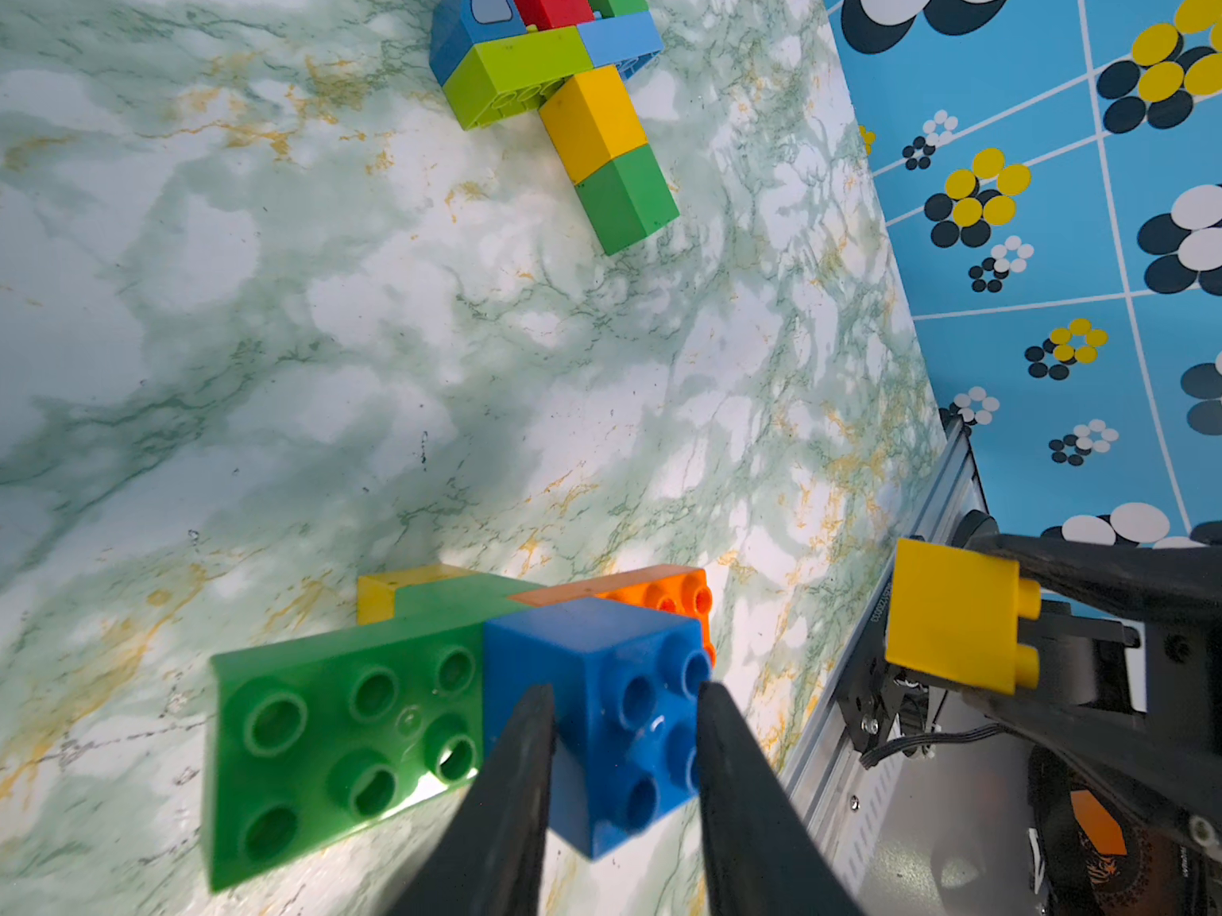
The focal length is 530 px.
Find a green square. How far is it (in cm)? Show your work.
Position in the image: (624, 195)
Opposite edges: (589, 218), (665, 181)
Apparent size = √((665 - 589)² + (218 - 181)²) = 85 px
Actual size ≈ 4.3 cm
Depth = focal length · actual size / apparent size = 530 · 4.3 / 85 = 26.8 cm
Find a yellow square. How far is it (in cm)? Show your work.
Position in the image: (592, 123)
Opposite edges: (552, 140), (631, 103)
Apparent size = √((631 - 552)² + (140 - 103)²) = 87 px
Actual size ≈ 4.3 cm
Depth = focal length · actual size / apparent size = 530 · 4.3 / 87 = 26.2 cm
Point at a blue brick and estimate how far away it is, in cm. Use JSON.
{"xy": [624, 662], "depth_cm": 9.8}
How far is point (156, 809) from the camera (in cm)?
15.2
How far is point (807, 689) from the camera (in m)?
0.375
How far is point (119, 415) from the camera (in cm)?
15.6
